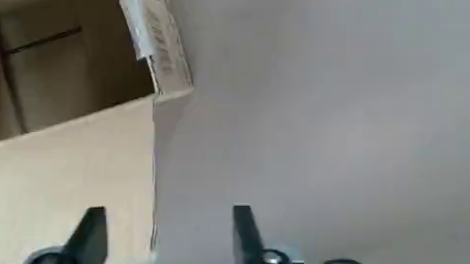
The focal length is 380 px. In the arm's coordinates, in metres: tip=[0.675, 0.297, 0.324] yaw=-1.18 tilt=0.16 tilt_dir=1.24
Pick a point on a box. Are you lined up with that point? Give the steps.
Box: pixel (32, 51)
Where the gripper would land: (217, 129)
Gap right in the image ≈ -0.245 m
Gap up in the image ≈ 0.100 m
Image right, in the arm's axes = (cos(yaw), sin(yaw)) = (cos(-1.18), sin(-1.18)) = (0.381, -0.925)
Image up, in the arm's axes = (-sin(yaw), cos(yaw)) = (0.925, 0.381)
Move = gap right × image right + gap up × image up = -0.245 × (0.381, -0.925) + 0.100 × (0.925, 0.381) = (-0.001, 0.265) m
Target = tip + move = (0.675, 0.297) + (-0.001, 0.265) = (0.674, 0.562) m
Length of the move = √((-0.001)² + 0.265²) = 0.265 m
Lined up (within 0.02 m)? 0.265 ≥ 0.02, so no
